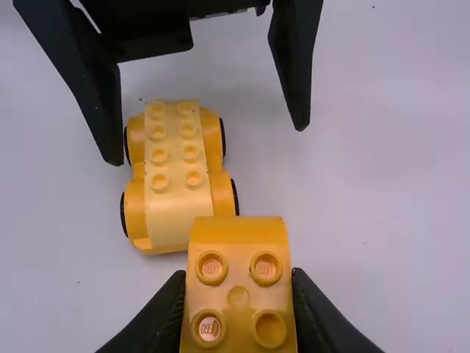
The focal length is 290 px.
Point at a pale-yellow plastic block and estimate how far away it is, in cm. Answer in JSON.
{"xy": [239, 310], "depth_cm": 8.0}
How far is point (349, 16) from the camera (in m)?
0.314
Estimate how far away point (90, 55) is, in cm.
13.6
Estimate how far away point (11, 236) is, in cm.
16.2
